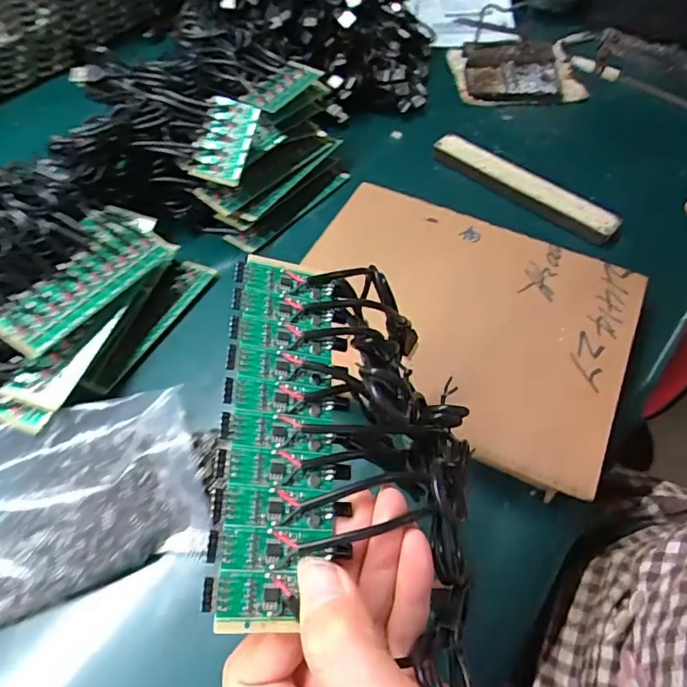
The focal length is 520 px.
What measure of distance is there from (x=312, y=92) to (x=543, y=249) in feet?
0.884

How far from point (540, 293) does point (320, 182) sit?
24.9cm

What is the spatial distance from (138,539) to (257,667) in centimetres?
18.8

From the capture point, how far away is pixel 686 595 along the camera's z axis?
26.2 cm

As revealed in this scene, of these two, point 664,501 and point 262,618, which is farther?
point 664,501

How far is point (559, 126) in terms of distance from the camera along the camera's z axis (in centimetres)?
61.4

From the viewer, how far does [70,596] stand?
0.322 m

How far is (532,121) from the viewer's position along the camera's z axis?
623 mm

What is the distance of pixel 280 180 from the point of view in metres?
0.502

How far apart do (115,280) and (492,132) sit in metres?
0.454

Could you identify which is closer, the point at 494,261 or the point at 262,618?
the point at 262,618

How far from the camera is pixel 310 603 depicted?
159 millimetres

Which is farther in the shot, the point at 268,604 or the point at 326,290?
the point at 326,290

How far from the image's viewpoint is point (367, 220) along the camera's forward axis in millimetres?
467

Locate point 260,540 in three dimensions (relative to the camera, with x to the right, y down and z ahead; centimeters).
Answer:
(-2.7, 6.5, 17.3)

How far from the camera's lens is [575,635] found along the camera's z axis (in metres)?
0.350

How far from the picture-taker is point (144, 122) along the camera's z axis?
1.450 feet

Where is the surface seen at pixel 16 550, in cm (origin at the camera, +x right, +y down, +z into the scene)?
(-19.7, 12.5, 31.7)

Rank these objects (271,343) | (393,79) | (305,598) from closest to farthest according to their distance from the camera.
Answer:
(305,598) < (271,343) < (393,79)

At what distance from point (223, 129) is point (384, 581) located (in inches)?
15.73

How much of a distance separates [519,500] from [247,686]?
24.8 cm

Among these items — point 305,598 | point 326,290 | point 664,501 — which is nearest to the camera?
point 305,598

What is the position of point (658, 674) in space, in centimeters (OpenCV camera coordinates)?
(14.9, 15.6, 24.8)
